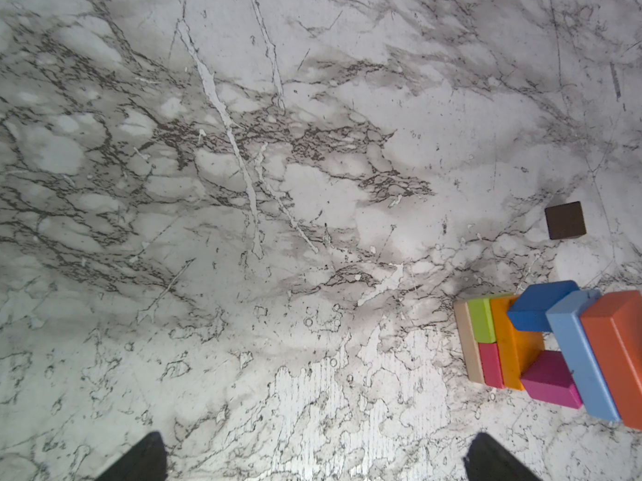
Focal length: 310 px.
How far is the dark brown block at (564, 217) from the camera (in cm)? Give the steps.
True size ~ 3.1 cm
Edge pixels: (562, 204), (568, 238)
Apparent size = sqrt((568 - 562)**2 + (238 - 204)**2) = 35 px
Depth = focal length * true size / apparent size = 310 * 3.1 / 35 = 27.5 cm
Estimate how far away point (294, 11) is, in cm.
23.7
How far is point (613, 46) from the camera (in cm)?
37.3
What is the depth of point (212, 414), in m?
0.18
